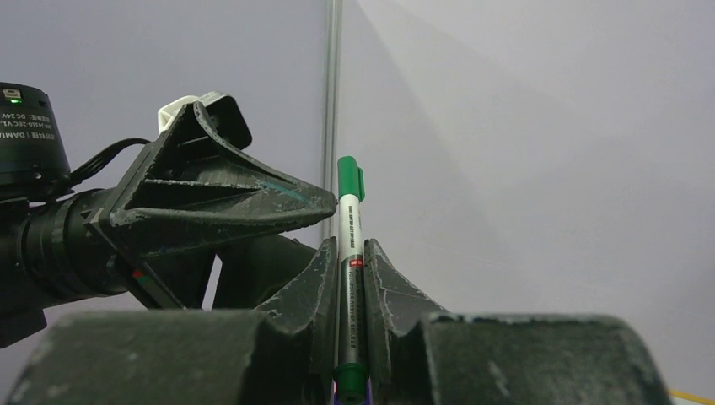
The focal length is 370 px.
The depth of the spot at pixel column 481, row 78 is 74.0 cm.
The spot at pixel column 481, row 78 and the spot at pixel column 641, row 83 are 26.5 cm apart.
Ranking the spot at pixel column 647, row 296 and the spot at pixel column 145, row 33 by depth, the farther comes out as the spot at pixel column 145, row 33.
